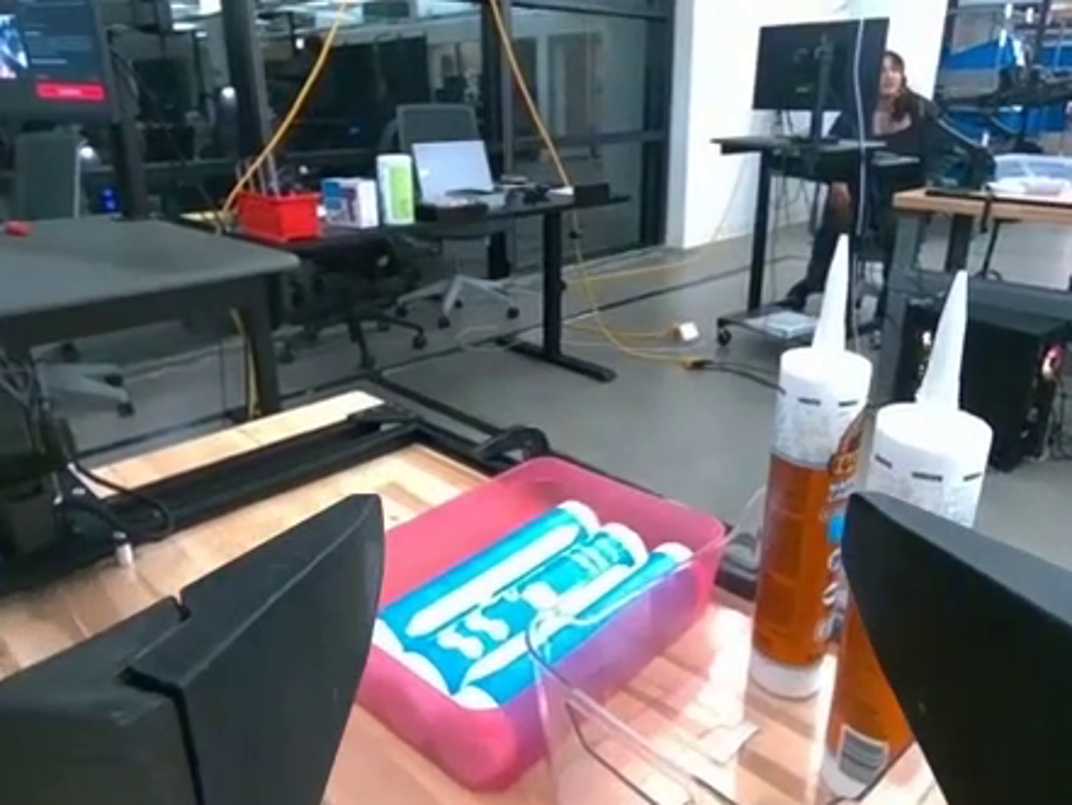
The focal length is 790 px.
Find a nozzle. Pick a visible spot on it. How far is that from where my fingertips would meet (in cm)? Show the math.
Where the fingertips would meet: pixel (629, 522), depth ≈ 10.9 cm
Nozzle: pixel (941, 378), depth ≈ 35.5 cm
Forward = object depth - fingertip depth = 35.5 - 10.9 = 24.6 cm
Right of the fingertips ≈ 16.5 cm
Down from the fingertips ≈ -2.3 cm
Total distance = √(forward² + right² + down²) = √(24.6² + 16.5² + (-2.3)²) = 29.7 cm
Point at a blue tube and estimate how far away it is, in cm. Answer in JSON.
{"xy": [499, 687], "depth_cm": 45.7}
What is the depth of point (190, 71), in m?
3.533
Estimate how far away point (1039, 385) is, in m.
2.525
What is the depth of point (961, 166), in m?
2.886
